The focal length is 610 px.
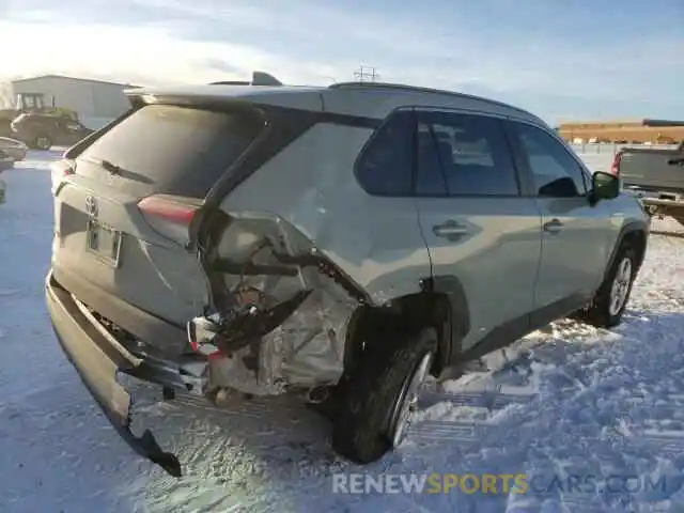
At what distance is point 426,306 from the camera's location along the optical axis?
3.42m

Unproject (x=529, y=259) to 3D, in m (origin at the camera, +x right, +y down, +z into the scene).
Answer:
(1.22, 0.02, 4.01)

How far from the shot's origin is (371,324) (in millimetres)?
3268

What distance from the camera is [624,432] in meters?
3.70

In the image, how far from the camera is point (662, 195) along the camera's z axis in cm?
1009

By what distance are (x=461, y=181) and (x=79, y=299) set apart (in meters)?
2.17

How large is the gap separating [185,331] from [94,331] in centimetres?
60

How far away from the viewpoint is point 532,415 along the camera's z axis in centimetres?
387

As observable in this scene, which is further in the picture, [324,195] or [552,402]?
[552,402]

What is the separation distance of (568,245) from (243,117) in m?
2.73

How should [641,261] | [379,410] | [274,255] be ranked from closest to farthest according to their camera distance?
[274,255], [379,410], [641,261]

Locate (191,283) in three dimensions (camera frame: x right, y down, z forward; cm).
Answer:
(-63, 11, 258)

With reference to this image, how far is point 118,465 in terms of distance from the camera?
10.3 ft

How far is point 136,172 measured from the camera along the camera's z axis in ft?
9.41

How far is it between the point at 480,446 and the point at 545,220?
1.57 m

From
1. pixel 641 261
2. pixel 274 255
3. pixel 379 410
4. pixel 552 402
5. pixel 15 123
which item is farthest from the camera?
pixel 15 123

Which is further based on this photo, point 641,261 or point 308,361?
point 641,261

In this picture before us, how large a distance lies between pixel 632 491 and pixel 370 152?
7.14 feet

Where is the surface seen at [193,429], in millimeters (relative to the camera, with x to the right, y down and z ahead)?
(-845, 985, 3508)

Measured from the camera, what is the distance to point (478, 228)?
11.5 feet

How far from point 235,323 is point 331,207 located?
67cm

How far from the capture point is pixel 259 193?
2561mm
